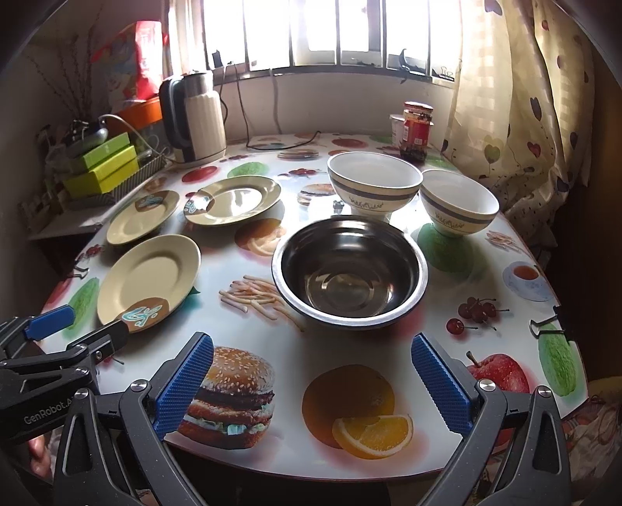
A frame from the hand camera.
Exceeds 60 mm in width: the steel bowl at (x=344, y=271)? Write 1 for yes and 0 for no.
1
Which has the lower depth value, the steel bowl at (x=344, y=271) or the kettle?
The steel bowl.
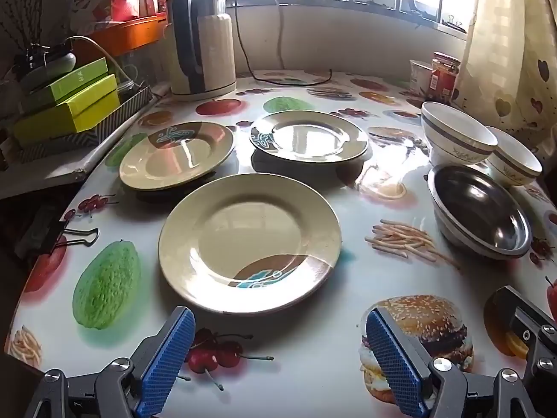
Exceeds 310 mm in width: the beige plate at (x=250, y=242)? Write 1 for yes and 0 for no.
0
Which has the lower depth value, the cream plate at (x=309, y=136) or the steel bowl?
The steel bowl.
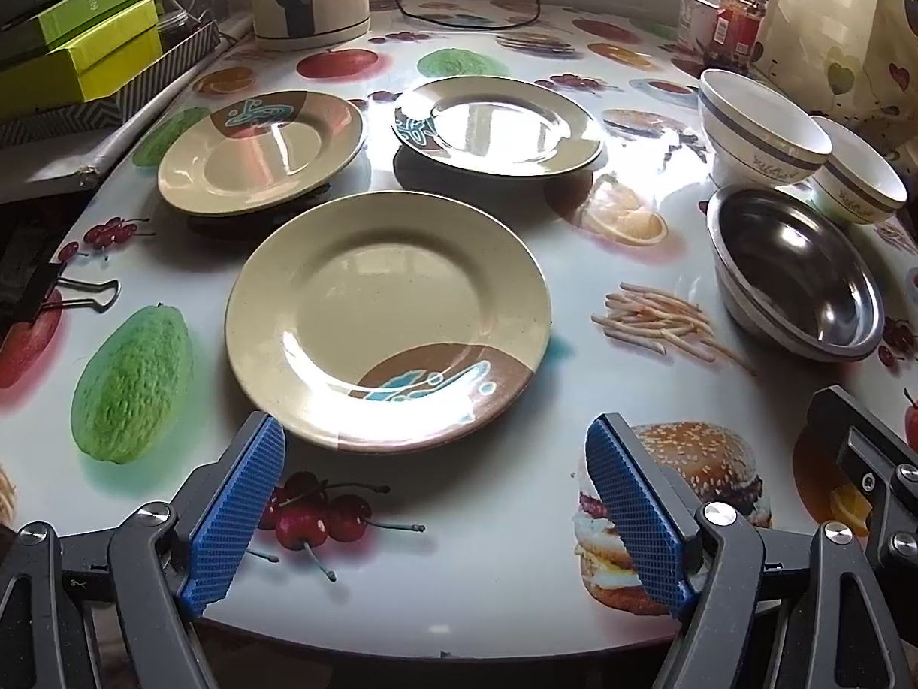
Which has the lower depth value, the beige plate at (x=386, y=319) or the cream plate at (x=499, y=126)?
The beige plate.
